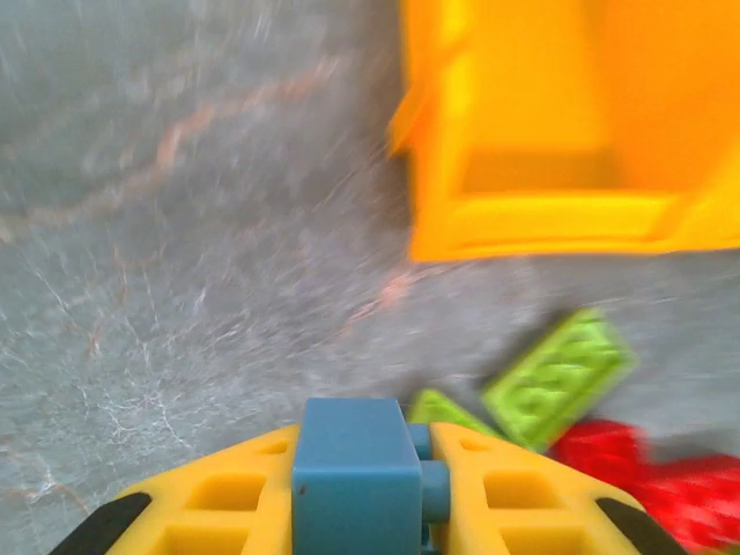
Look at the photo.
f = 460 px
1. How far apart are the fingertips and the orange bin at pixel (561, 126) in cm? Digits only.
19.2
2. Compute the lateral displacement of the blue brick at pixel (355, 480) from the center of the fingertips. In cm, please. Digits only. Count right as positive.
-0.2
3. How far off is the blue brick at pixel (355, 480) from whoever took this picture in cm? Digits only.
5.8
